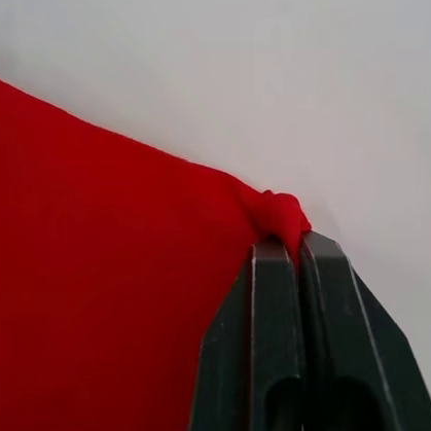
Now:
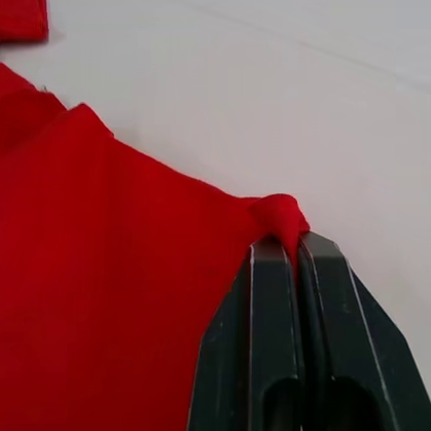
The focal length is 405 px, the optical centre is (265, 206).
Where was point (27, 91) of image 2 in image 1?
out of view
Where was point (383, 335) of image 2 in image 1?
on the gripper
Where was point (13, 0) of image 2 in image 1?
out of view
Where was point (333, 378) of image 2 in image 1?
on the gripper
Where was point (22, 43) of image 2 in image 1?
out of view
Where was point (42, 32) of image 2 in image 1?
out of view
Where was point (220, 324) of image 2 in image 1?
on the gripper
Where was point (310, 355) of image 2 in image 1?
on the gripper
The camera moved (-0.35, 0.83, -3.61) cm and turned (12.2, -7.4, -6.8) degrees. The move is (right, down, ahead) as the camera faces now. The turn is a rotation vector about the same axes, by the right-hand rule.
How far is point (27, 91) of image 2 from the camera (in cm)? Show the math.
Same point in image 1: out of view, so can't triangulate
Estimated depth ≈ 19.1 cm
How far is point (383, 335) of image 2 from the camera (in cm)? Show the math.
Same point in image 1: it moves with the camera, so can't triangulate
Estimated depth ≈ 6.1 cm
